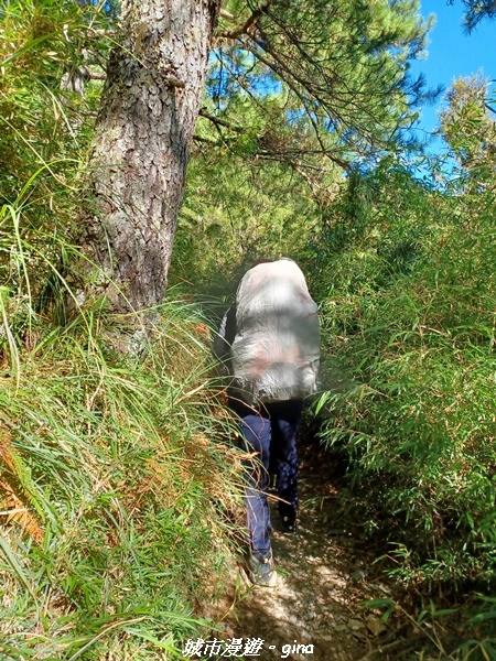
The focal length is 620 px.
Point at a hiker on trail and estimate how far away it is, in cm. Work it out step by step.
Pixel: (269, 390)
Edge pixels: (265, 584), (273, 262)
Size in pixels = sqrt((273 - 265)^2 + (584 - 262)^2) = 322 px
True size: about 158.8 cm
Depth = focal length * true size / size in pixels = 620 * 158.8 / 322 = 305.8 cm
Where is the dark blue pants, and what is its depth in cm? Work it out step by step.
Pixel: (269, 459)
Edge pixels: (262, 552), (273, 403)
Size in pixels = sqrt((273 - 262)^2 + (552 - 403)^2) = 149 px
True size: about 77.2 cm
Depth = focal length * true size / size in pixels = 620 * 77.2 / 149 = 321.2 cm
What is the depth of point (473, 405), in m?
2.591
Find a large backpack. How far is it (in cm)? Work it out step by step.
Pixel: (275, 335)
Edge pixels: (275, 401), (276, 261)
Size in pixels = sqrt((276 - 275)^2 + (401 - 261)^2) = 140 px
True size: about 68.6 cm
Depth = focal length * true size / size in pixels = 620 * 68.6 / 140 = 303.8 cm
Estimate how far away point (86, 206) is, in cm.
247.1
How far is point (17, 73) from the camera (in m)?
2.253
